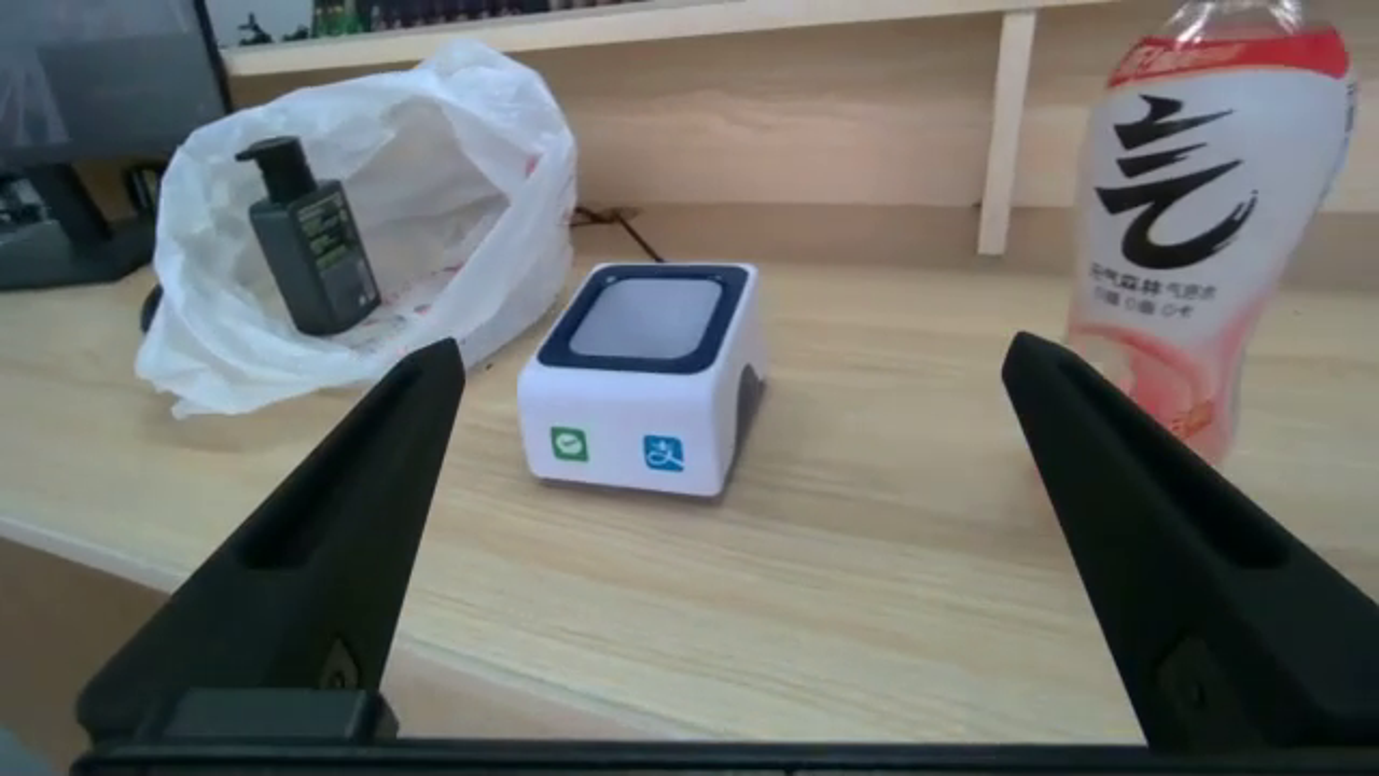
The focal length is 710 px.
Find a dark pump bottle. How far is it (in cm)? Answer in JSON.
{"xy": [309, 238], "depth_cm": 50.6}
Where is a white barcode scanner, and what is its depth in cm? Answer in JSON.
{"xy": [638, 404], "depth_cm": 31.0}
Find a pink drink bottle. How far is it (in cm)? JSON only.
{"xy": [1177, 205], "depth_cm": 20.7}
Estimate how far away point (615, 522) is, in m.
0.336
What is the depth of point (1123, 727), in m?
0.229
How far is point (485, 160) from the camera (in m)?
0.565
